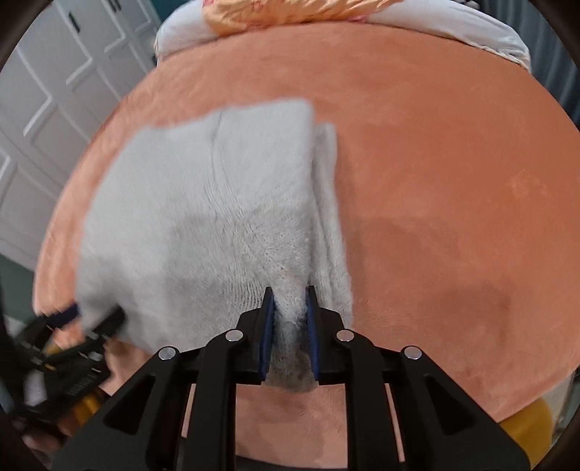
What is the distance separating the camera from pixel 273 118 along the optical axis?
6.82 inches

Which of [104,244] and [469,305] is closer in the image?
[469,305]

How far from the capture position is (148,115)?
380mm

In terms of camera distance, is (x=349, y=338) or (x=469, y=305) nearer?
(x=349, y=338)

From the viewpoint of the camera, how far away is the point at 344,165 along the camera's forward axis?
0.203 meters

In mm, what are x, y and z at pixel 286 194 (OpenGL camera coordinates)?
(-1, 26, -139)

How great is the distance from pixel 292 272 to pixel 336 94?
0.863 feet

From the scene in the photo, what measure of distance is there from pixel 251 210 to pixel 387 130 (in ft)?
0.603

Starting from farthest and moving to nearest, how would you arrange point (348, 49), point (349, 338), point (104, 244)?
point (348, 49)
point (104, 244)
point (349, 338)

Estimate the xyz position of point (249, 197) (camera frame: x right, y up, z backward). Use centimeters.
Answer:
(-2.6, 2.6, -14.5)

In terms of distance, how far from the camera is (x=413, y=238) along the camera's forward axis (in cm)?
16.1

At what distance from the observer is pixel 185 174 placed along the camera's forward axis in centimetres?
17.7

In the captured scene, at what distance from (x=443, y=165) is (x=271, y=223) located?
0.614ft

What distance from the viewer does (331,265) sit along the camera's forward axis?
140mm

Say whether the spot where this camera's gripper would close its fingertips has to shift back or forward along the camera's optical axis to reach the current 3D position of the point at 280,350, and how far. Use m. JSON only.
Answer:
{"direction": "back", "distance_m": 0.023}

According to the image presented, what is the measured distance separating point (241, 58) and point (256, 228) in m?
0.519

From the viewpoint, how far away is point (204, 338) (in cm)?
12.9

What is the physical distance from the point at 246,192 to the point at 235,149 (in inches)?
1.91

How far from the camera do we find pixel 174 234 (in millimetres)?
155

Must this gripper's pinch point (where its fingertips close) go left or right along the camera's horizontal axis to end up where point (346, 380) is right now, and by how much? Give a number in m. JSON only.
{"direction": "right", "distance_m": 0.019}

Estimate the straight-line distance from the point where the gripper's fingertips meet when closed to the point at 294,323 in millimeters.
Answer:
22

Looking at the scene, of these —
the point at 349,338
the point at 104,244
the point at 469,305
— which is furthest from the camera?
the point at 104,244

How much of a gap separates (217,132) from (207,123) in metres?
0.032

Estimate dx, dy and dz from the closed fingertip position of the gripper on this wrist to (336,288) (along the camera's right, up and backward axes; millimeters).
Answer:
(28, 4, -5)

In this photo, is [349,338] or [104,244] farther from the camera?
[104,244]

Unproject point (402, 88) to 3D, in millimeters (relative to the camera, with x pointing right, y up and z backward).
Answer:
(168, 217, -244)

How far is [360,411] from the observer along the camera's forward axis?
44 millimetres
